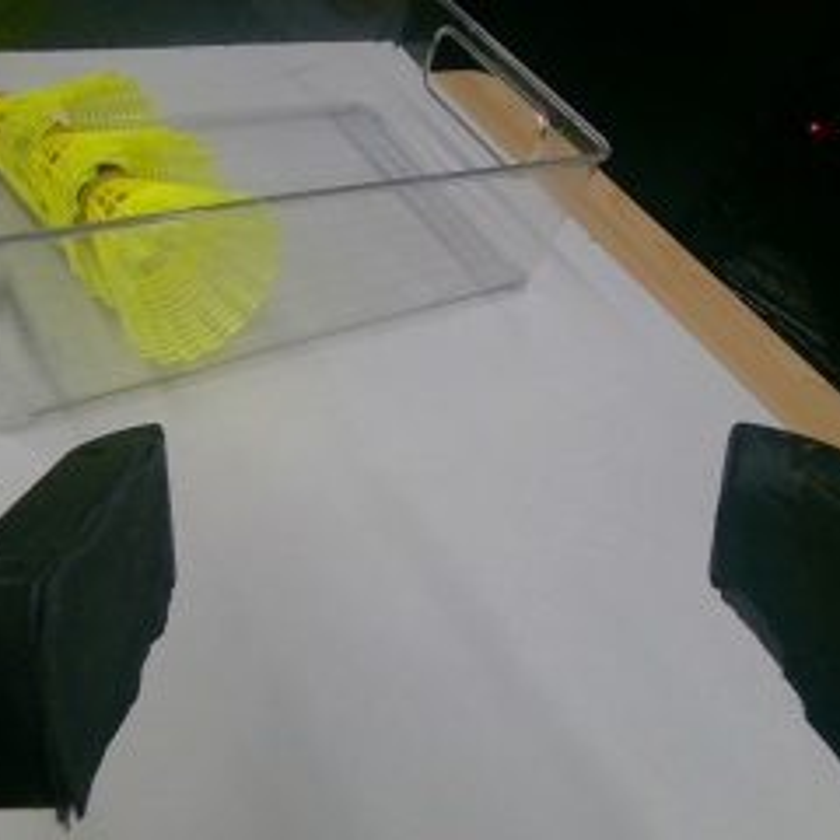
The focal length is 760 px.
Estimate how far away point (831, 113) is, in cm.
168.7
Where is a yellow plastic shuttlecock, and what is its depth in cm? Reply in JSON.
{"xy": [92, 162], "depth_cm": 25.6}
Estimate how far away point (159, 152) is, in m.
0.26
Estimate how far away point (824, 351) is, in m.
1.67
